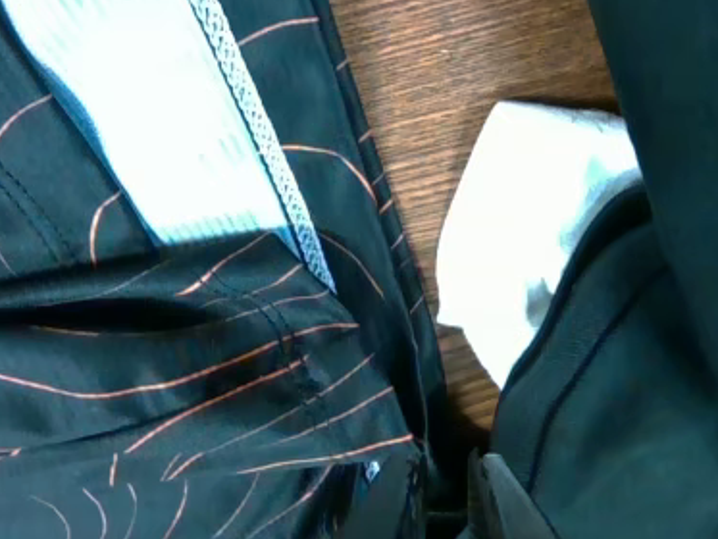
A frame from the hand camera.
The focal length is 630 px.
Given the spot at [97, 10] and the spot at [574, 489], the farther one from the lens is the spot at [574, 489].
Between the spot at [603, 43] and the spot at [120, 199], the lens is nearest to the spot at [603, 43].
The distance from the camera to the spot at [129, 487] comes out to 184 mm.
